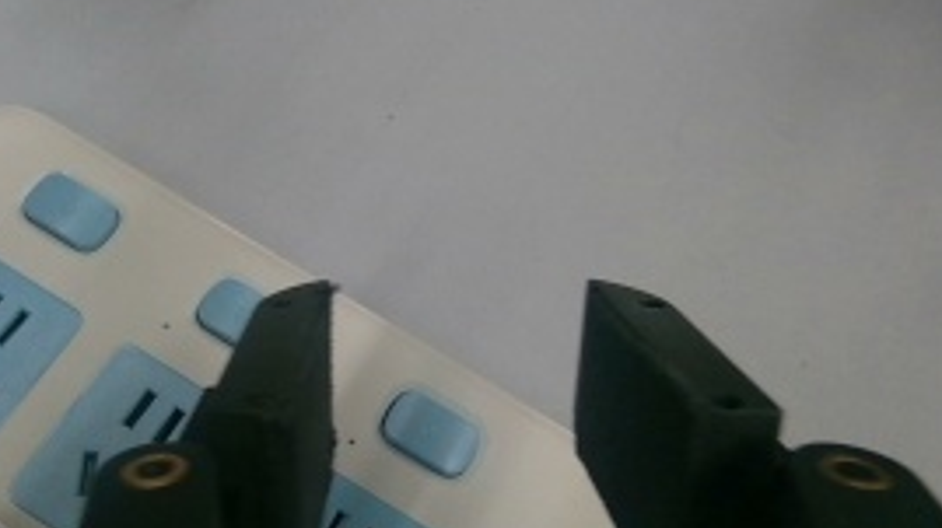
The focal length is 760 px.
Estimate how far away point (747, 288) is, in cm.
20.2
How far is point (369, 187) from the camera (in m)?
0.198
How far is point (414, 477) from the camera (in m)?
0.144
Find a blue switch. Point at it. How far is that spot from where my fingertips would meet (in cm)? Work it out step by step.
Where the fingertips would meet: pixel (453, 344), depth ≈ 11.4 cm
Blue switch: pixel (428, 431), depth ≈ 14.7 cm
Forward = object depth − fingertip depth = 14.7 − 11.4 = 3.3 cm
Right of the fingertips ≈ -0.2 cm
Down from the fingertips ≈ 1.9 cm
Total distance = √(forward² + right² + down²) = √(3.3² + (-0.2)² + 1.9²) = 3.8 cm
